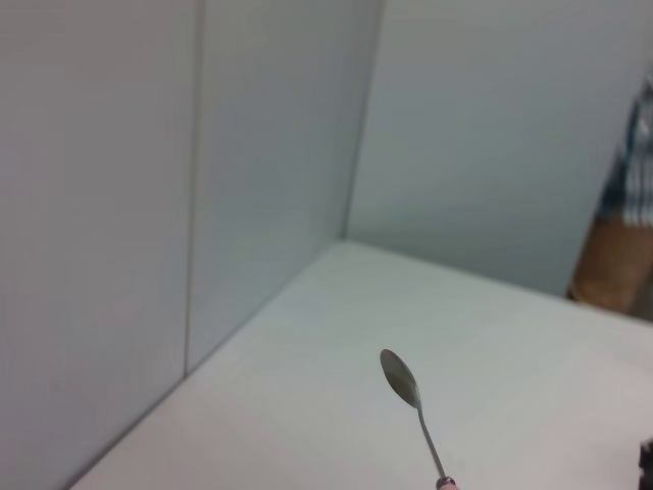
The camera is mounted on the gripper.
What's farther from the viewpoint: the spot at pixel x=320, y=77 or the spot at pixel x=480, y=239?
Options: the spot at pixel x=320, y=77 | the spot at pixel x=480, y=239
Answer: the spot at pixel x=480, y=239
What's farther from the viewpoint: the spot at pixel x=315, y=373 or the spot at pixel x=54, y=290?
Options: the spot at pixel x=315, y=373 | the spot at pixel x=54, y=290
Answer: the spot at pixel x=315, y=373
What's farther from the viewpoint: the spot at pixel x=367, y=93 or the spot at pixel x=234, y=336?
Options: the spot at pixel x=367, y=93 | the spot at pixel x=234, y=336
Answer: the spot at pixel x=367, y=93
